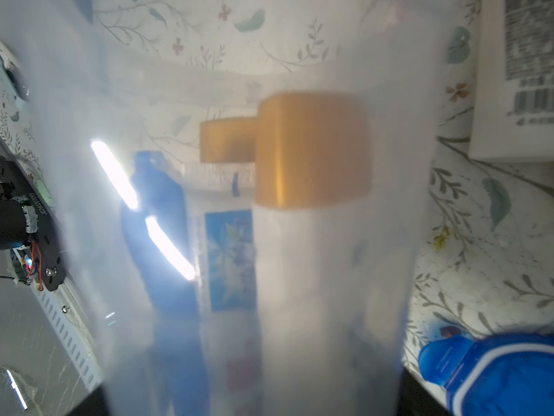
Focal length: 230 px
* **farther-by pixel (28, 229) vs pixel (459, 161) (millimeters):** 151
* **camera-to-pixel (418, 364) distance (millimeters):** 157
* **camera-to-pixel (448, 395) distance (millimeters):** 151
